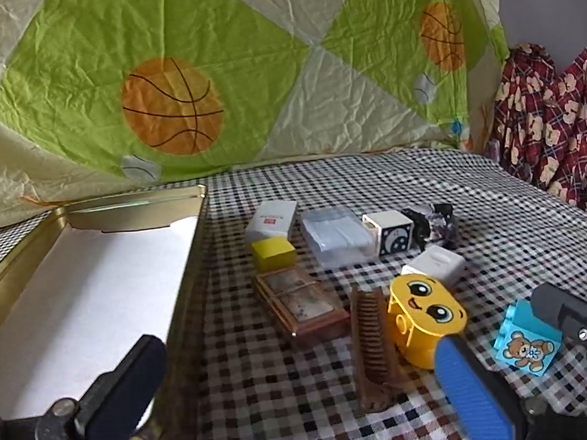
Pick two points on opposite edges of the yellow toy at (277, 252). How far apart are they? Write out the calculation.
Physical size ~ 3.5 cm
Edge pixels: (253, 258), (294, 249)
Size in the image = sqrt((294 - 253)**2 + (258 - 249)**2) = 42 px
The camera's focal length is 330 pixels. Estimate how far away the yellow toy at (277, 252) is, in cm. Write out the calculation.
Distance = focal length * physical size / size in the image = 330 * 3.5 / 42 = 27.5 cm
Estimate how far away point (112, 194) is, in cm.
48.0
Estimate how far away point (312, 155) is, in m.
0.57
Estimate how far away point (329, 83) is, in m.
0.51
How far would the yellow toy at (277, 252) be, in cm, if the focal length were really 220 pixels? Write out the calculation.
Distance = focal length * physical size / size in the image = 220 * 3.5 / 42 = 18.3 cm
